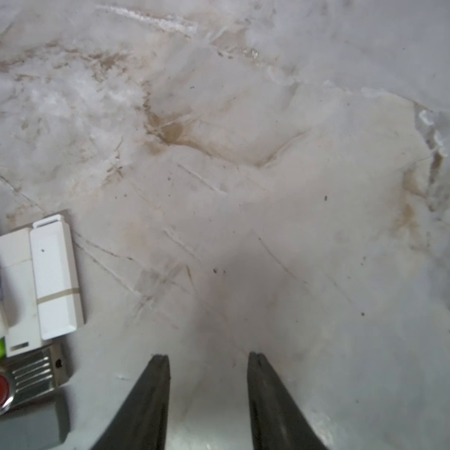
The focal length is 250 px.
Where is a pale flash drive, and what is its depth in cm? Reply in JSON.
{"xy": [51, 239], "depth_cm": 12.7}
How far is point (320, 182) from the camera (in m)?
0.13
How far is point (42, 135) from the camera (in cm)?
14.8
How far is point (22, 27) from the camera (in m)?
0.17
